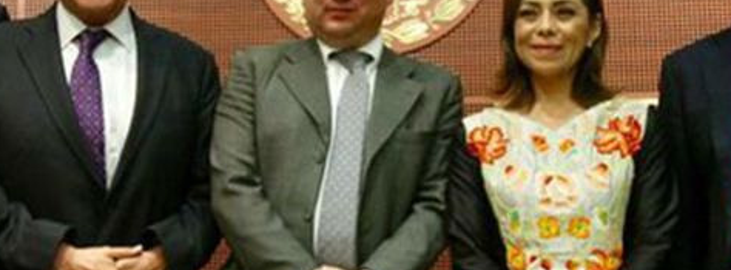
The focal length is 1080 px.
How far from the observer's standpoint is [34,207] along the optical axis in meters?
2.01

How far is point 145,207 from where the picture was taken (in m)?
2.03

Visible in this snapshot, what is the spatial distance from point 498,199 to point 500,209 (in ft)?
0.06

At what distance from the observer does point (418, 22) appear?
12.9ft

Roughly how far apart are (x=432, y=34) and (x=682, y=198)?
1.96 meters

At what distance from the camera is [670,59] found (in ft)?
7.09

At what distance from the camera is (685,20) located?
3.89 m

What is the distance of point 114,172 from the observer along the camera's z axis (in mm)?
2023

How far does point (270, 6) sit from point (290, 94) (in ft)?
6.54

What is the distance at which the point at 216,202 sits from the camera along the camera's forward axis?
2.01 meters

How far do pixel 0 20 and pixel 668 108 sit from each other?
141cm

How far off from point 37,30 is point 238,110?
0.44 metres

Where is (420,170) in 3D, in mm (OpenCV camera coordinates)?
(105, 68, 2071)

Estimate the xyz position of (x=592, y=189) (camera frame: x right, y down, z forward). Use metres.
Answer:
(0.42, 0.10, 1.99)

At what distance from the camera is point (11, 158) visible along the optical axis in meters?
2.02

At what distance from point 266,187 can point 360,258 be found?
226mm

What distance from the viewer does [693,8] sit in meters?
3.90

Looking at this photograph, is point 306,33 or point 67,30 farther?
point 306,33

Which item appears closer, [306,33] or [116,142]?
[116,142]

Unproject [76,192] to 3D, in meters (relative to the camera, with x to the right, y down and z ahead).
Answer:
(-0.54, 0.11, 2.00)

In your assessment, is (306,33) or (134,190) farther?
(306,33)
